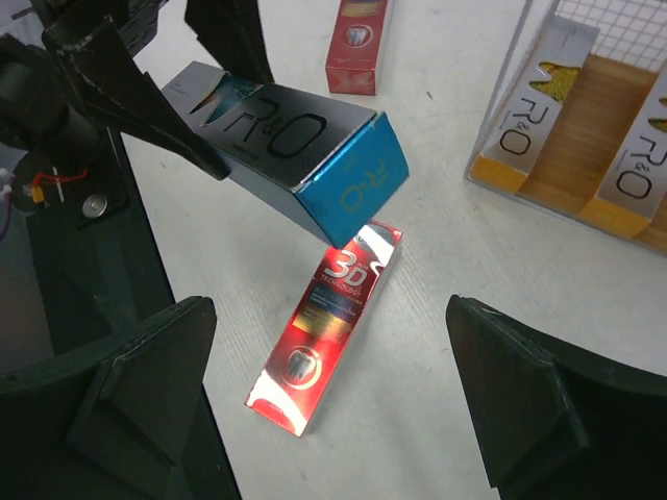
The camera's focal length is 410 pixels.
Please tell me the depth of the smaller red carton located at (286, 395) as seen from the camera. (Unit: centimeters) 34 centimeters
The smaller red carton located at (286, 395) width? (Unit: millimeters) 53 millimeters
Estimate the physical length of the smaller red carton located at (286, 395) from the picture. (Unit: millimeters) 192 millimeters
